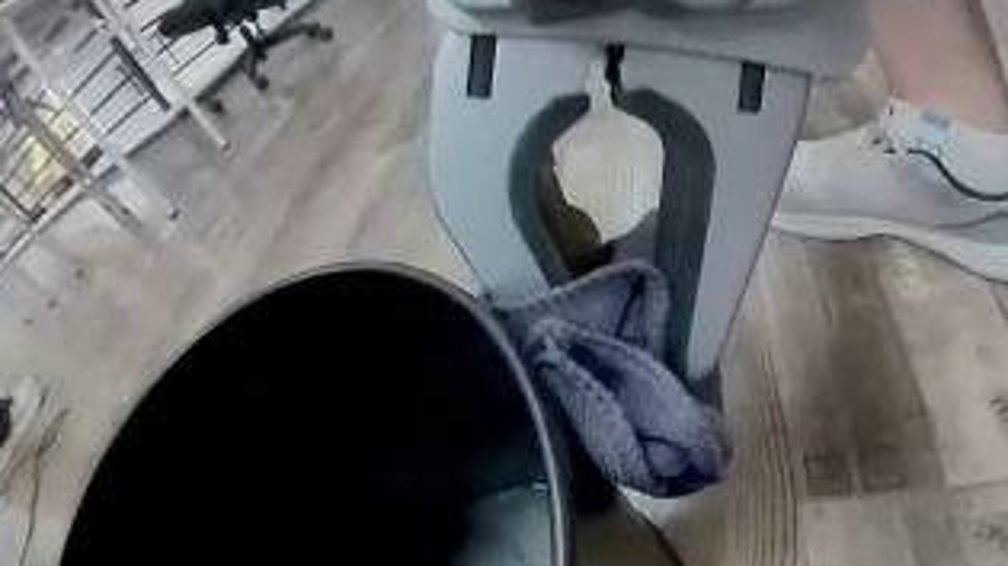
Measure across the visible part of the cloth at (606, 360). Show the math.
True size ≈ 6.5 cm
Opposite edges: (573, 282), (663, 497)
Size in the image = sqrt((663 - 573)^2 + (497 - 282)^2) = 233 px
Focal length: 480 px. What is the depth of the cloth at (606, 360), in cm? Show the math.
Depth = focal length * true size / size in the image = 480 * 6.5 / 233 = 13.4 cm
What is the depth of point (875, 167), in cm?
35.6
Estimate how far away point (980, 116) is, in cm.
28.8
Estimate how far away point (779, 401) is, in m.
0.350
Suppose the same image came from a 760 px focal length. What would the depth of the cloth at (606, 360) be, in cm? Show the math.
Depth = focal length * true size / size in the image = 760 * 6.5 / 233 = 21.2 cm
